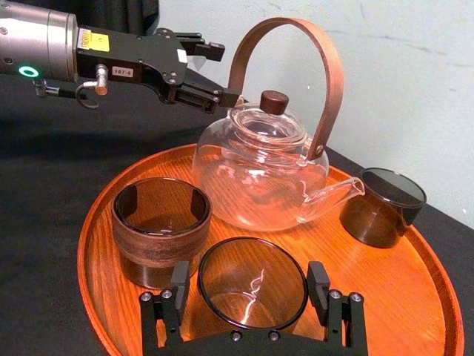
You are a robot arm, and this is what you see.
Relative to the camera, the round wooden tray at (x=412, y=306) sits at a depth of twenty-five centimetres.
